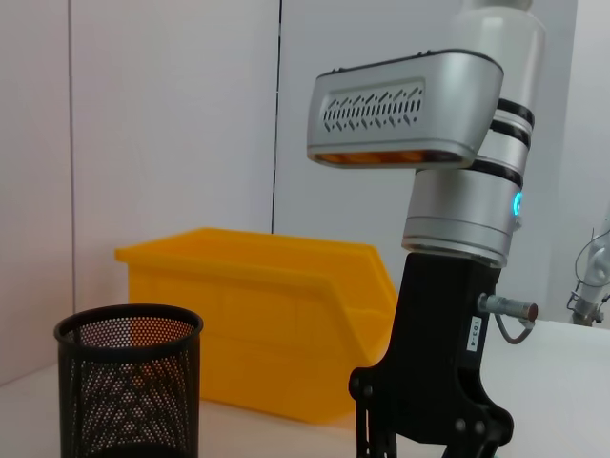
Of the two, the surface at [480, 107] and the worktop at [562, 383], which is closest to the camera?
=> surface at [480, 107]
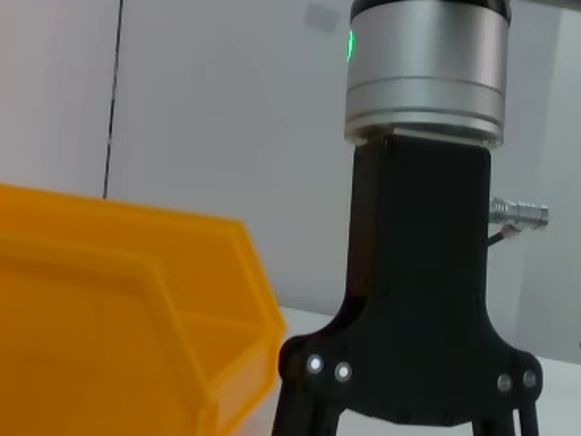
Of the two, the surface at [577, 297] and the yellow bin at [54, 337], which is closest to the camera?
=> yellow bin at [54, 337]
